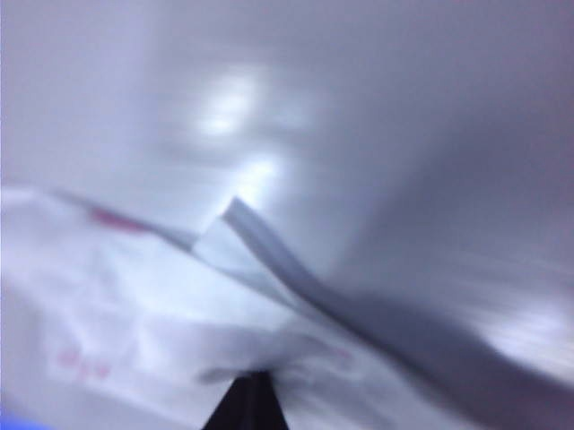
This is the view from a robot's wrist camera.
Prompt: how far away is the spot at (243, 361) from the camera in this shot
Tell me briefly.
Response: Maybe 0.110 metres.

Prompt: how far away is the spot at (14, 81) from the camera in this shot
Tell me briefly.
Response: Maybe 0.091 metres.

Prompt: how far away is the spot at (256, 390) from the camera in this shot
Tell me briefly.
Response: Maybe 0.086 metres.

Prompt: how far away is the spot at (242, 394) from the camera in this shot
Tell me briefly.
Response: Maybe 0.085 metres.

Prompt: how far away is the spot at (3, 70) from the camera in this shot
Tell me briefly.
Response: Maybe 0.090 metres.

Prompt: how far away is the spot at (251, 413) from the camera in this shot
Tell me briefly.
Response: Maybe 0.080 metres.

Prompt: distance between the spot at (242, 394) and the spot at (256, 390)? Tell me briefly.
Response: Roughly 0.003 metres.

Prompt: The spot at (247, 374) closer than 0.2 metres to the lens? Return a boolean.
Response: True

